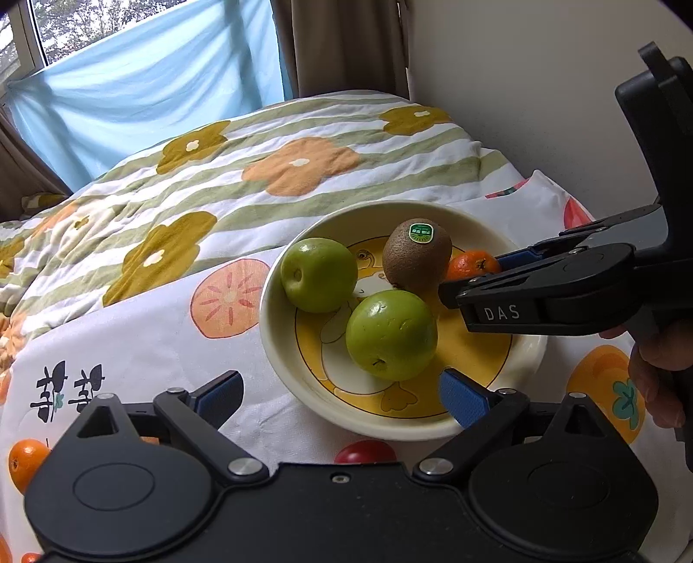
Depth estimate for the kiwi at x=417, y=254, please. [cm] Return JSON.
Answer:
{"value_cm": 22.2}
Which of the point at x=269, y=101 and the point at x=286, y=42 is at the greater distance from the camera? Return JSON.
Answer:
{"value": "point at x=269, y=101"}
Camera-to-point at x=344, y=364 range? [cm] Return JSON.
Answer:
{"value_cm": 21.5}
For this image, determine the depth of the point at x=410, y=443. [cm] Return JSON.
Answer:
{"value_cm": 18.1}
